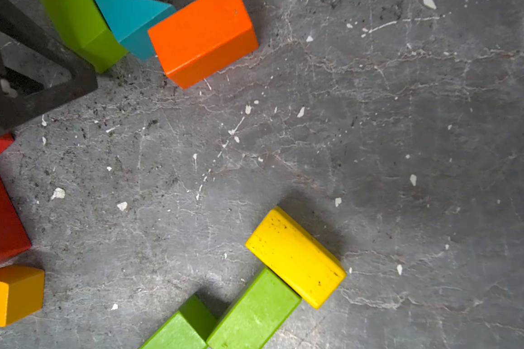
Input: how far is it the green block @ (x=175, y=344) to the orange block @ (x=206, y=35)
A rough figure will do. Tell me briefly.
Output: 18 centimeters or so.
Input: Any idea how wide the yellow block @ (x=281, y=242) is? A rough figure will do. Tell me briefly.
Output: 3 centimeters, roughly.
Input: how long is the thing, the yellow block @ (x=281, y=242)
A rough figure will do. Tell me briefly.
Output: 6 centimeters, roughly.
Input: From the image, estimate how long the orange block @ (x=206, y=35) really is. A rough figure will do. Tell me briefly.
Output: 6 centimeters end to end.
